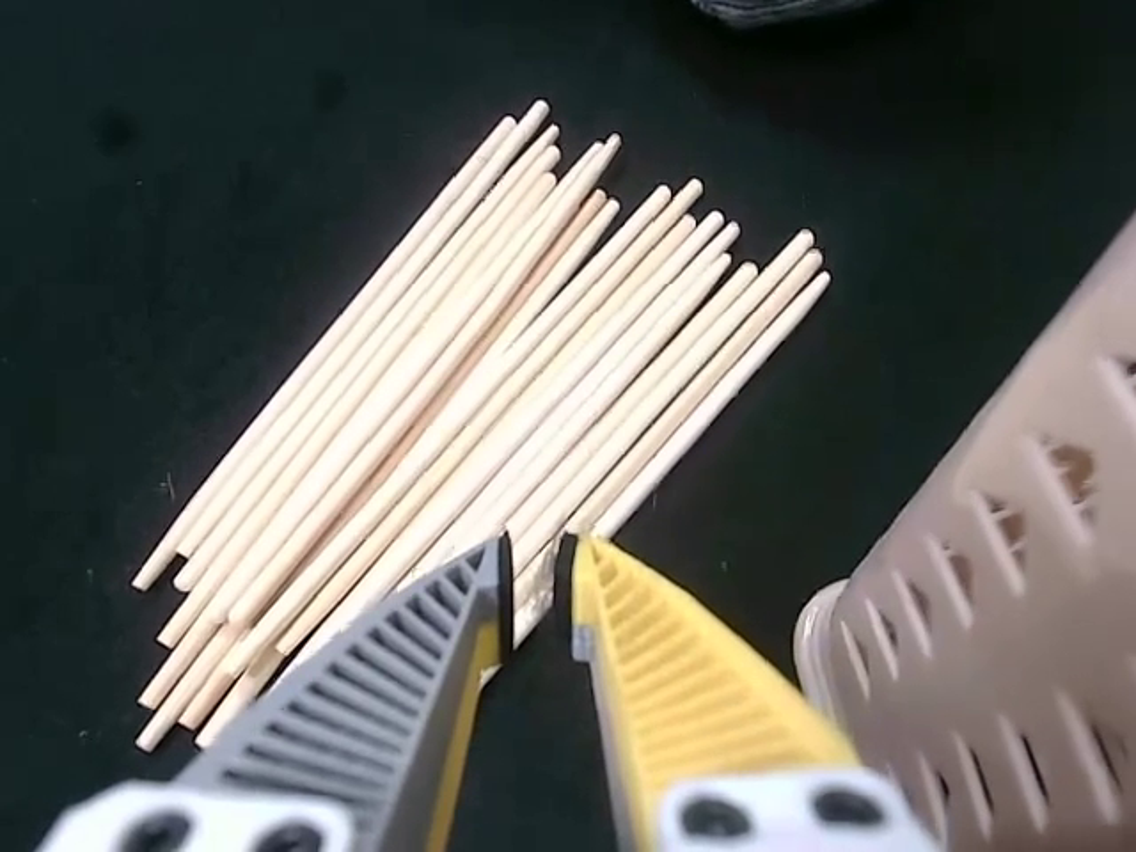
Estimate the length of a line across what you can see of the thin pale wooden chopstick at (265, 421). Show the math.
Physical size ≈ 19.5 cm
Edges: (135, 587), (507, 118)
Size in pixels = √((507 - 135)² + (587 - 118)²) = 599 px
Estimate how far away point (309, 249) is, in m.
0.266
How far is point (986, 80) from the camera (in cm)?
30.3
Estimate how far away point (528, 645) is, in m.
0.198
